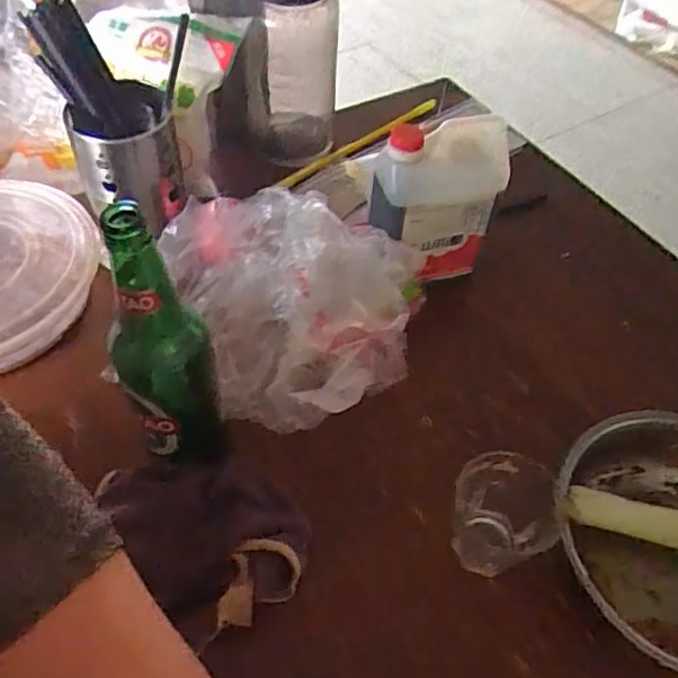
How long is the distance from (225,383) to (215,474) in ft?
0.360

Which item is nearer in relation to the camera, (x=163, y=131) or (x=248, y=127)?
(x=163, y=131)

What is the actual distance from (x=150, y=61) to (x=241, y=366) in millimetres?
339

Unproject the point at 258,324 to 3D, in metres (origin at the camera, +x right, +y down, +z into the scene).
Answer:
(-0.079, -0.014, 0.637)

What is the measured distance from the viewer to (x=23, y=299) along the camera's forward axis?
1.898 feet

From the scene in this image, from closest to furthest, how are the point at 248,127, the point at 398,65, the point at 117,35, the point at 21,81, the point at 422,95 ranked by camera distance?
the point at 117,35, the point at 248,127, the point at 422,95, the point at 21,81, the point at 398,65

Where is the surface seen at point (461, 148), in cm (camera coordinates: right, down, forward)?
(10.9, -17.0, 57.4)

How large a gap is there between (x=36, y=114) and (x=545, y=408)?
123.5 cm

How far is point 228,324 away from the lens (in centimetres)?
63.1

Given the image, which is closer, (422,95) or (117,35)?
(117,35)

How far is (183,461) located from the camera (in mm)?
521

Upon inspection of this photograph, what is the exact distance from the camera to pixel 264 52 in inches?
26.65

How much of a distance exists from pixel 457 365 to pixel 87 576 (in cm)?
42.5

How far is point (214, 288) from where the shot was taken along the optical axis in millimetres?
620

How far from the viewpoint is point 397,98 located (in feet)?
2.959

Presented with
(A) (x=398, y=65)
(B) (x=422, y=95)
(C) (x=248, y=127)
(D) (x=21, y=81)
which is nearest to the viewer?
(C) (x=248, y=127)

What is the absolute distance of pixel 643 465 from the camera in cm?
55.1

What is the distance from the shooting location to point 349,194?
0.760 meters

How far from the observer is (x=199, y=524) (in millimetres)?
484

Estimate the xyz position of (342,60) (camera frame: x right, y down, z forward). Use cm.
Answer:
(1.5, -102.6, 237.5)

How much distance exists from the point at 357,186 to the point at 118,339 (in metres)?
0.420

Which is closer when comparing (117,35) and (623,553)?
(623,553)

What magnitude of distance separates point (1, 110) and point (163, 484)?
3.717 ft
